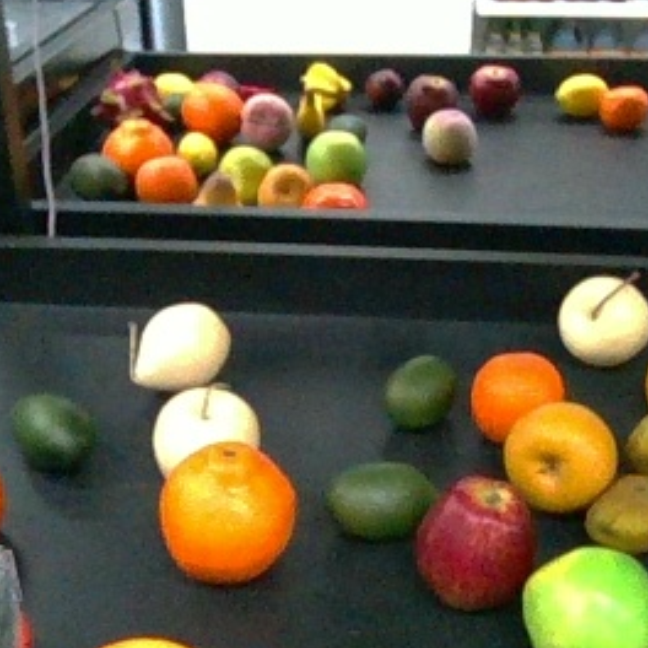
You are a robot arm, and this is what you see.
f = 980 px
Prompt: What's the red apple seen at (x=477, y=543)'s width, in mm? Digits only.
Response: 81

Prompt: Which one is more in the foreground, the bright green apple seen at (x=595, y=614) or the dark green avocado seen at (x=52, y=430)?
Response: bright green apple

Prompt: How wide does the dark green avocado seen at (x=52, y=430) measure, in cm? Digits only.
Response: 6.7

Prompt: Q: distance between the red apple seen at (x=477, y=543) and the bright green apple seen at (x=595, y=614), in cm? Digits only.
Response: 9.1

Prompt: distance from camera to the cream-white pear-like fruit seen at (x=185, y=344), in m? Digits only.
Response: 0.887

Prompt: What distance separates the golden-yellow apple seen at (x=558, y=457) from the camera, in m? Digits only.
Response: 0.738

